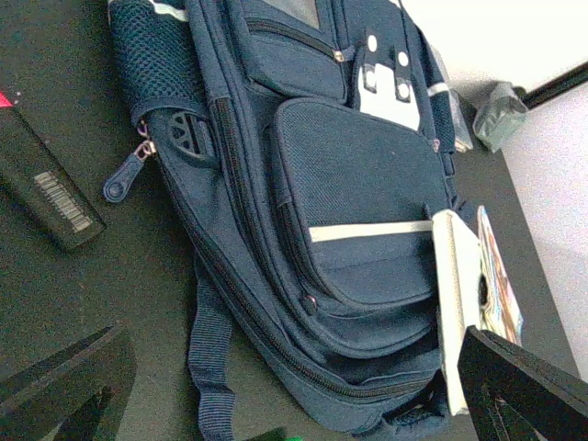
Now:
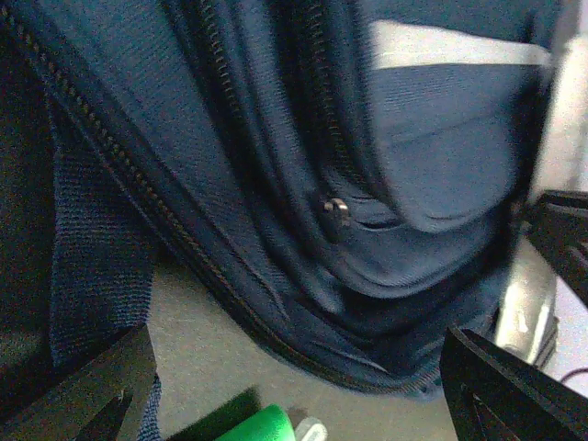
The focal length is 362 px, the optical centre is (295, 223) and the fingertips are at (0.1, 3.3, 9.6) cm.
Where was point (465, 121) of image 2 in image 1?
[376, 261]
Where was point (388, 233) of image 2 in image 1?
[345, 320]
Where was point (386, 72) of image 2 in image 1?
[316, 242]
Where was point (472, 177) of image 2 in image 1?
[391, 285]
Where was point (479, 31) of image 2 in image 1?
[375, 220]
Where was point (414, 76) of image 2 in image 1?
[332, 243]
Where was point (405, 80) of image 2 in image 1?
[327, 245]
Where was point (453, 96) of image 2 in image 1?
[358, 249]
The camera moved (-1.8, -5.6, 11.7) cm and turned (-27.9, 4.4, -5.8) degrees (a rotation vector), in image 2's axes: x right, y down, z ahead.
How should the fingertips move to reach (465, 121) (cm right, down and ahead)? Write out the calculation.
Match in image 1: (376, 261)
Lens distortion: small
Corrected for the turn = (376, 261) rotated by (27.9, -4.4, 5.8) degrees = (356, 86)
Parallax in x = 356 - 465 = -109 px
Pixels from centre = 356 - 295 = 61 px
Depth = (focal length * move right - pixels from centre * move ahead) / parallax = (362 * (-1.8) - 61 * 11.7) / (-109) = (-651.6 - 713.7) / (-109) = -1365.3 / (-109) = 12.5 cm
Right of the camera = (x - centre x) * depth / focal length = (465 - 295) * 12.5 / 362 = 5.9 cm
Down from the camera = (y - centre y) * depth / focal length = (121 - 223) * 12.5 / 362 = -3.5 cm
Offset = (right, down, depth) - fingertips = (5.9, -3.5, 12.5) - (0.1, 3.3, 9.6) = (5.8, -6.8, 2.9) cm
Is that point where the fingertips would close? no
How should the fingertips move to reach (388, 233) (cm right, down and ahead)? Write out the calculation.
Match in image 1: (345, 320)
Lens distortion: small
Corrected for the turn = (345, 320) rotated by (27.9, -4.4, 5.8) degrees = (315, 143)
Parallax in y = 143 - 233 = -90 px
Pixels from centre = 143 - 223 = -80 px
Depth = (focal length * move down - pixels from centre * move ahead) / parallax = (362 * (-5.6) - (-80) * 11.7) / (-90) = (-2027.2 - (-936)) / (-90) = -1091.2 / (-90) = 12.1 cm
Right of the camera = (x - centre x) * depth / focal length = (388 - 295) * 12.1 / 362 = 3.1 cm
Down from the camera = (y - centre y) * depth / focal length = (233 - 223) * 12.1 / 362 = 0.3 cm
Offset = (right, down, depth) - fingertips = (3.1, 0.3, 12.1) - (0.1, 3.3, 9.6) = (3.0, -3.0, 2.5) cm
Is that point where the fingertips would close? no
